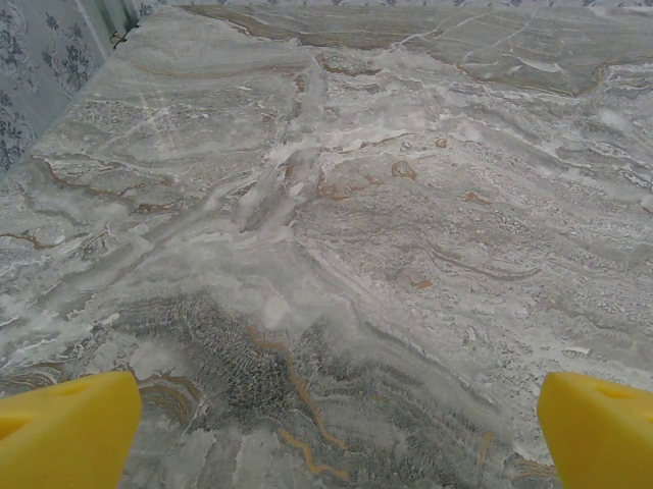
Find the distance between the spot at column 92, row 446 and the camera. Answer in cm.
=> 7.7 cm
From this vantage point, how far off is the spot at column 617, row 395, in cm?
=> 7.8 cm
how far the spot at column 134, row 189 from the spot at column 617, row 395
Answer in cm.
=> 23.4 cm
